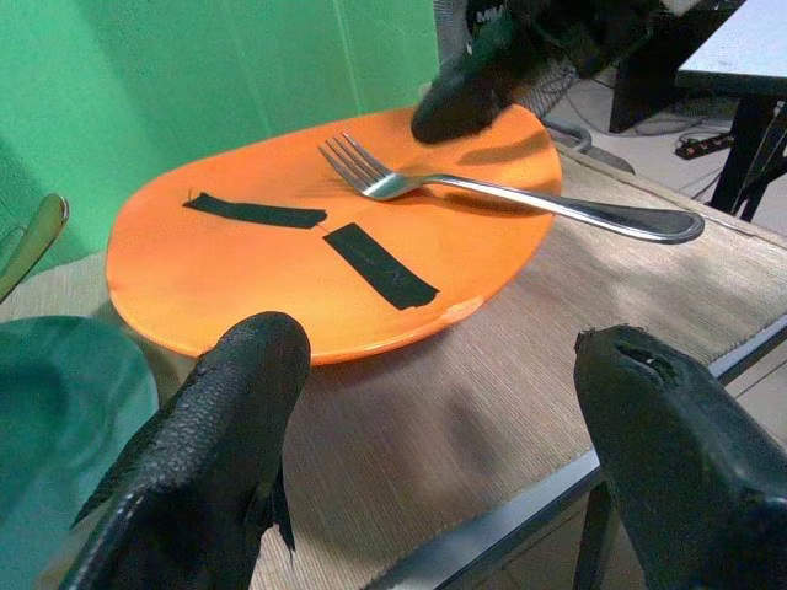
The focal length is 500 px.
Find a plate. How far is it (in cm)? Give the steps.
Position in the image: (246, 271)
Endpoints: (113, 300), (560, 184)
Apparent size = √((560 - 113)² + (300 - 184)²) = 462 px
Actual size ≈ 18.9 cm
Distance = focal length × actual size / apparent size = 500 × 18.9 / 462 = 20.5 cm
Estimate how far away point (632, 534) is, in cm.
7.8
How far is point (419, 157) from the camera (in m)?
0.27
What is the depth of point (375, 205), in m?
0.24
